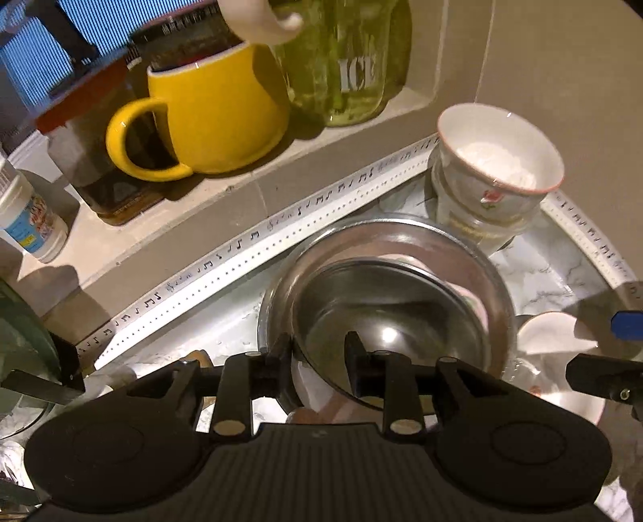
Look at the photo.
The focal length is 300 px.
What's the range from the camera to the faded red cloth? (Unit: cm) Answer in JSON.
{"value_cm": null}
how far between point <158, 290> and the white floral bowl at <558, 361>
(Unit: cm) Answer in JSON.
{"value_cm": 36}
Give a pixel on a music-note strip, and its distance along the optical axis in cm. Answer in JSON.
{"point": [281, 229], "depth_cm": 25}
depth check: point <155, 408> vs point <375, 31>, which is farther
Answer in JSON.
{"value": "point <375, 31>"}
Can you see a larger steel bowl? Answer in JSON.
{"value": true}
